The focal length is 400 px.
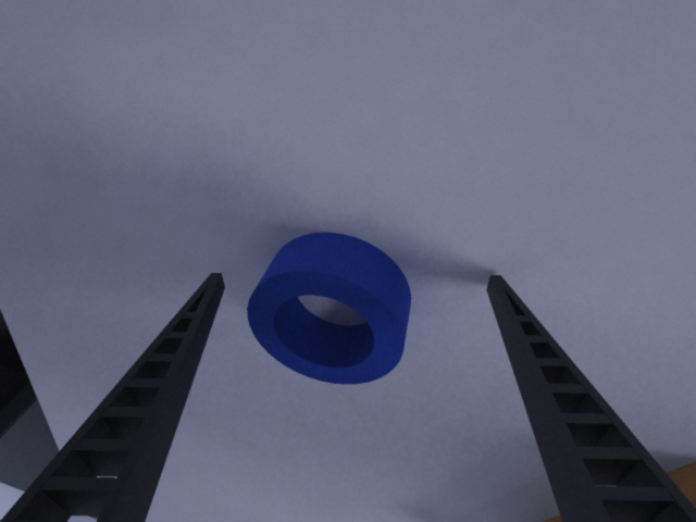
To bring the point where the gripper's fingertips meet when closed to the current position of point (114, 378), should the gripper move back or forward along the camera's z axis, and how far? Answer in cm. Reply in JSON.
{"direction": "forward", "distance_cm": 9.8}

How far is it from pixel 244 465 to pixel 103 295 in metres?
0.141

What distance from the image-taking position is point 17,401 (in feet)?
6.476

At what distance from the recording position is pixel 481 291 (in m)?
0.124

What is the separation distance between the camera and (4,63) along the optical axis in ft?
0.372

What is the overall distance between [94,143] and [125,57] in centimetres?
3.2

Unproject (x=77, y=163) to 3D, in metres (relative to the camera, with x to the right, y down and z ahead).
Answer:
(-0.087, -0.031, 0.130)

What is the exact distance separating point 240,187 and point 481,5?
0.077 m

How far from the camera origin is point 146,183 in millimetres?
128

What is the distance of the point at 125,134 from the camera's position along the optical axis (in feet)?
0.389

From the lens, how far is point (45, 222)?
0.151m

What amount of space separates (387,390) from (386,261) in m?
0.070

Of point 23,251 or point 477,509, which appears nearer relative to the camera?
point 23,251

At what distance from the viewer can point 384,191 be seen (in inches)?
4.35

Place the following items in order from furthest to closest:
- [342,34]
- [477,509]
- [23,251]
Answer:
[477,509] → [23,251] → [342,34]

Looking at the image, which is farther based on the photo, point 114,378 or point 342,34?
point 114,378

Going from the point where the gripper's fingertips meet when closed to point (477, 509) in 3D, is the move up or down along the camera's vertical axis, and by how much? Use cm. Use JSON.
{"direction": "down", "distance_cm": 12.5}

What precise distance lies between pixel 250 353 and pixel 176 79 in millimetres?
110

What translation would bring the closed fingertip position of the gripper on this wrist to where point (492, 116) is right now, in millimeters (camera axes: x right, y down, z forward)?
(31, -39, -27)

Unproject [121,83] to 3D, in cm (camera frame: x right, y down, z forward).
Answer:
(-6.1, -4.8, 10.9)

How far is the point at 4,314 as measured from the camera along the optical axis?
20.2 centimetres

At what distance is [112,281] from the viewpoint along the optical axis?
16.4 cm

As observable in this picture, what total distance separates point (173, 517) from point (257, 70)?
0.394m

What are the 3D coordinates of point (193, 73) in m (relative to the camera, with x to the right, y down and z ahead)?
(-0.039, -0.048, 0.102)

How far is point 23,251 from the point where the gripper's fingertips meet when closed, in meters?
0.143

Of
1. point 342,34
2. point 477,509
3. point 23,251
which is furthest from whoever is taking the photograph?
point 477,509
